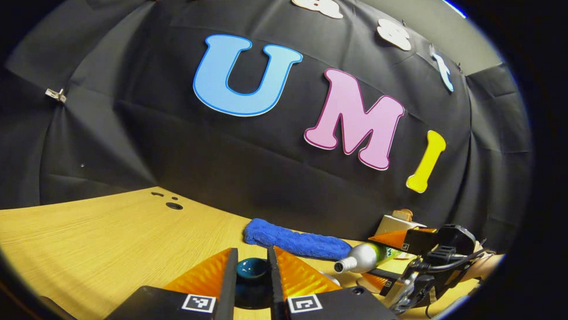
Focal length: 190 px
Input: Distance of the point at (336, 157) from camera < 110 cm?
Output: yes
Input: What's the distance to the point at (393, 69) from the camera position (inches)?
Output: 26.2 in
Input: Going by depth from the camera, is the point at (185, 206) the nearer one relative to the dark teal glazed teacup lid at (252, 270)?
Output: no
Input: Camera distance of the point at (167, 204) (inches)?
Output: 18.0 in
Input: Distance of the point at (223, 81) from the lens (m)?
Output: 0.518 m
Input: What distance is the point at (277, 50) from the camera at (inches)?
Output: 21.9 in
